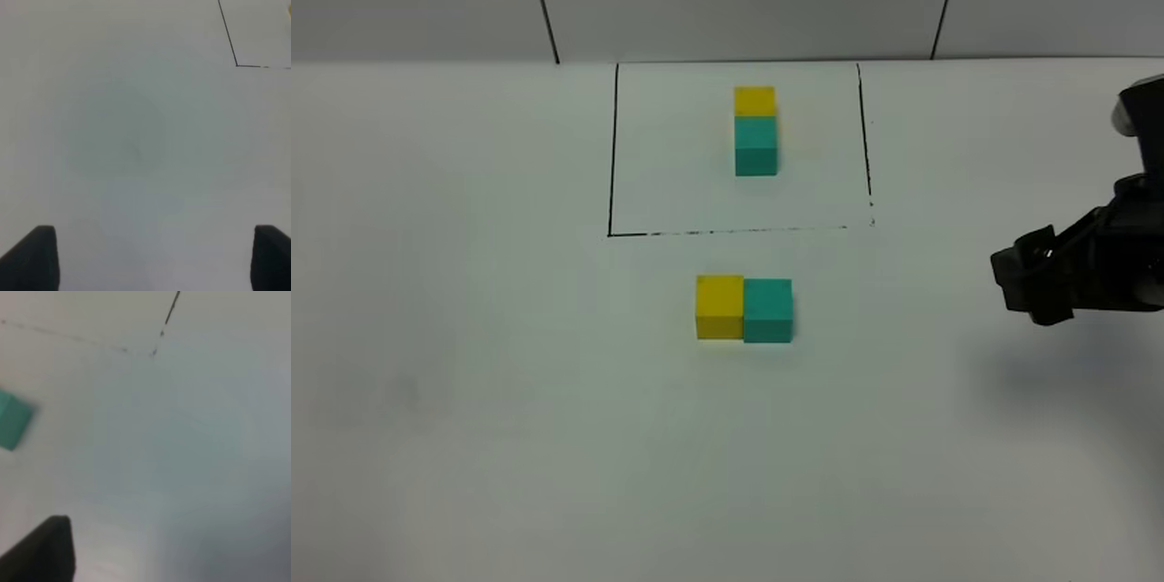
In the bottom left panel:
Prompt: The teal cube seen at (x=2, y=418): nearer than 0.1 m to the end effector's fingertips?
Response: no

